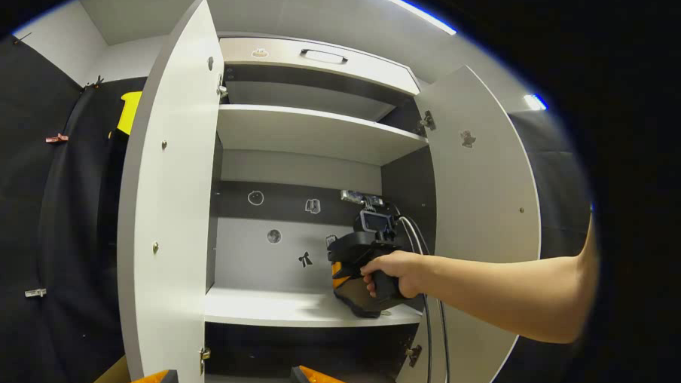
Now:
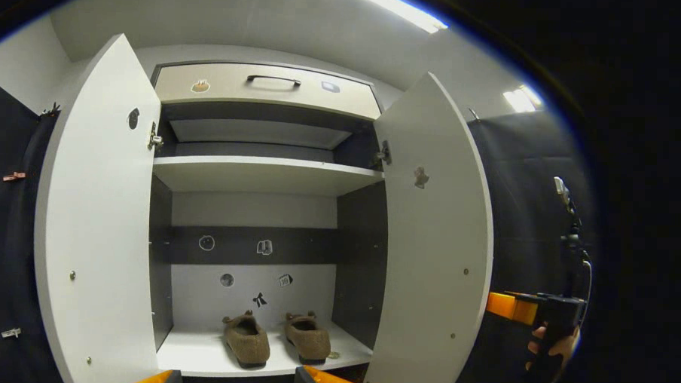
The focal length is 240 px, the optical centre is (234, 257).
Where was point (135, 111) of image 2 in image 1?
[211, 58]
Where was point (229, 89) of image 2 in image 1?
[286, 57]
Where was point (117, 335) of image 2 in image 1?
[180, 248]
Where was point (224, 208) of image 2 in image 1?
[275, 167]
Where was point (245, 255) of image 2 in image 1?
[293, 213]
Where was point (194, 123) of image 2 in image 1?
[249, 85]
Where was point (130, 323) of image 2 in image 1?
[191, 244]
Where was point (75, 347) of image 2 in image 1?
[145, 226]
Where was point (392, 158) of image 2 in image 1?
[435, 125]
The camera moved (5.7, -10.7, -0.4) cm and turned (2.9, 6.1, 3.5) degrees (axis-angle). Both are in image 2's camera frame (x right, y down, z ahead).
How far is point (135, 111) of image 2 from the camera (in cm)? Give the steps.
Match in image 1: (211, 58)
Lens distortion: too large to triangulate
Depth ≈ 27.3 cm
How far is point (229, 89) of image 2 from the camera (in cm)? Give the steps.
Match in image 1: (286, 57)
Lens distortion: too large to triangulate
Depth ≈ 37.8 cm
